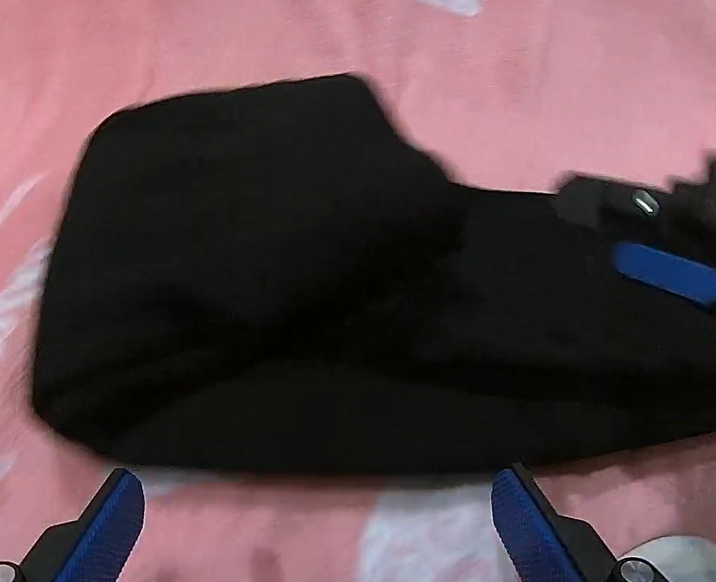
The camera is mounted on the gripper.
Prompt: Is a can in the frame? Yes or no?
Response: no

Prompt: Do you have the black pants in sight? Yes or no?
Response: yes

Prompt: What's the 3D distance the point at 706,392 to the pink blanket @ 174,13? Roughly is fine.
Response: About 54 centimeters apart.

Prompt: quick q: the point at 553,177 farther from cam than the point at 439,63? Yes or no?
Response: no

